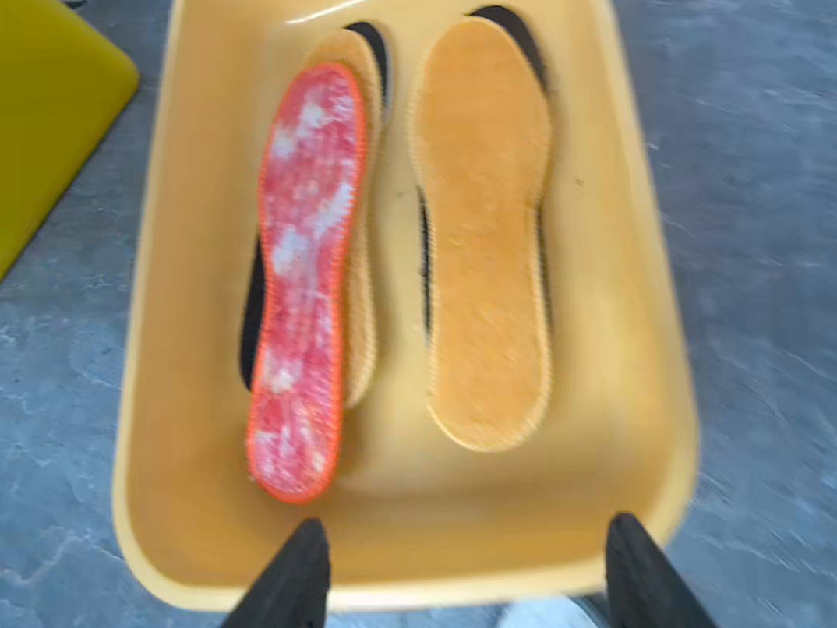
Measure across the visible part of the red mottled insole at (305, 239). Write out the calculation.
True size ≈ 22.8 cm
Edges: (282, 499), (322, 65)
Size in pixels = sqrt((322 - 282)^2 + (499 - 65)^2) = 436 px
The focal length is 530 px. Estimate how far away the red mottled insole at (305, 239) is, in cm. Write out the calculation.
Depth = focal length * true size / size in pixels = 530 * 22.8 / 436 = 27.7 cm
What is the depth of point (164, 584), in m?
0.21
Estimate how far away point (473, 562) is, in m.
0.20
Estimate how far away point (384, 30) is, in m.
0.35
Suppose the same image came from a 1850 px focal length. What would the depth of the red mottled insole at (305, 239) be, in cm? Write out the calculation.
Depth = focal length * true size / size in pixels = 1850 * 22.8 / 436 = 96.7 cm
